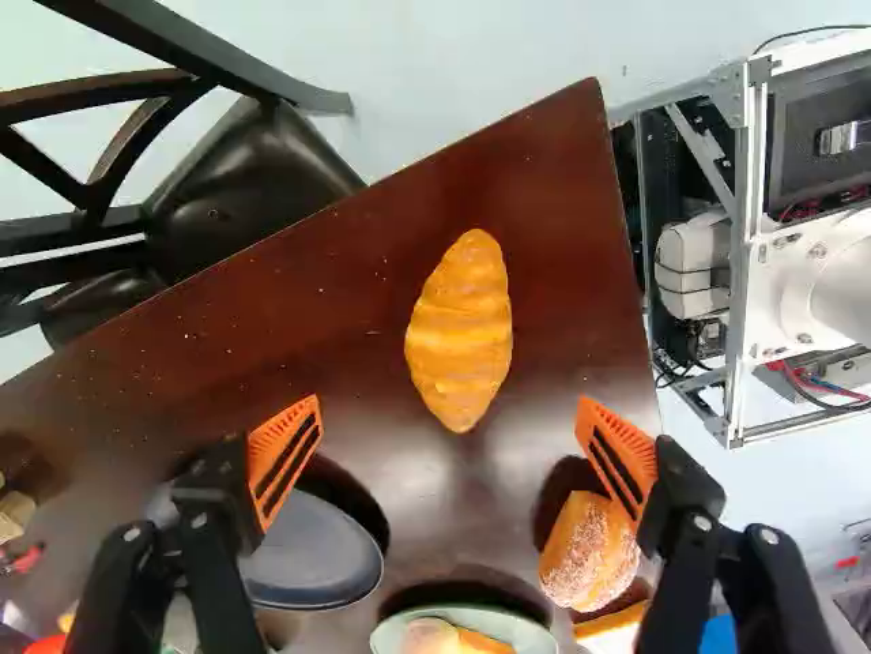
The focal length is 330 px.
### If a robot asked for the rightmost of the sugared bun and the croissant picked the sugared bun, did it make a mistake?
No

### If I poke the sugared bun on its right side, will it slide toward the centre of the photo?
Yes

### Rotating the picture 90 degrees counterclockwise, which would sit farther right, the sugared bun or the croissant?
The sugared bun

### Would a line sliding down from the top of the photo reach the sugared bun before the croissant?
No

